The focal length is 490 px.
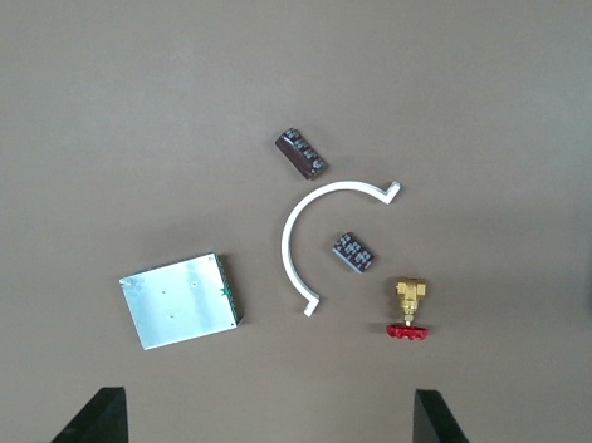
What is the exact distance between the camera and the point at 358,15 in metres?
0.585

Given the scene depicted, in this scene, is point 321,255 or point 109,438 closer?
point 109,438

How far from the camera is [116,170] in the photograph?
0.638 metres

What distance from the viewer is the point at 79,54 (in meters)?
0.623

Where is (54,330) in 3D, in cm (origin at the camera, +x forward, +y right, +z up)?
(67.5, -33.7, -15.3)

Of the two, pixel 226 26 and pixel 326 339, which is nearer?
pixel 226 26

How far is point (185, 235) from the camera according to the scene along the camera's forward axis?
2.099 ft

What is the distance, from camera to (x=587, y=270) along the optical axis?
1.955 feet

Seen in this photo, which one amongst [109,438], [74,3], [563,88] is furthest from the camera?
[74,3]

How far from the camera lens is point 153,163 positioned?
632 mm

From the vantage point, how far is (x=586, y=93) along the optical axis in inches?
22.46

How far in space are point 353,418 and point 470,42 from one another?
0.502 meters

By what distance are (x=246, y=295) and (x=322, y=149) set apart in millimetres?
213

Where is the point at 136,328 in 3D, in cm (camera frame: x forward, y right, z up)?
(62.3, -20.5, -13.7)

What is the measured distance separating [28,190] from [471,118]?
1.904ft

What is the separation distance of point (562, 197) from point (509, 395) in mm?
264

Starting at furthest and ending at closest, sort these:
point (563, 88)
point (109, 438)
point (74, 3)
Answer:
1. point (74, 3)
2. point (563, 88)
3. point (109, 438)

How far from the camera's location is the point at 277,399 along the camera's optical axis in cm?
65.7

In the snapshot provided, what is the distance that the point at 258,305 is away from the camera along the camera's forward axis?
2.109 ft

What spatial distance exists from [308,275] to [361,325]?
0.313 ft

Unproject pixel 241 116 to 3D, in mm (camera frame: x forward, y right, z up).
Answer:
(613, -68, 132)

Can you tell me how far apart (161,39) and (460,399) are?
60.2 centimetres
